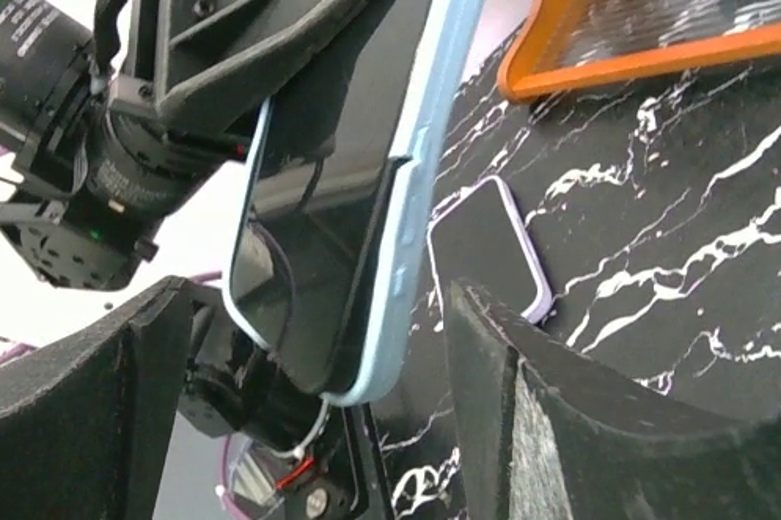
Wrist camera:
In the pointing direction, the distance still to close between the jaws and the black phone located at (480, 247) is 20.7 cm.
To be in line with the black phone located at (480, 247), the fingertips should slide 10.2 cm to the right.
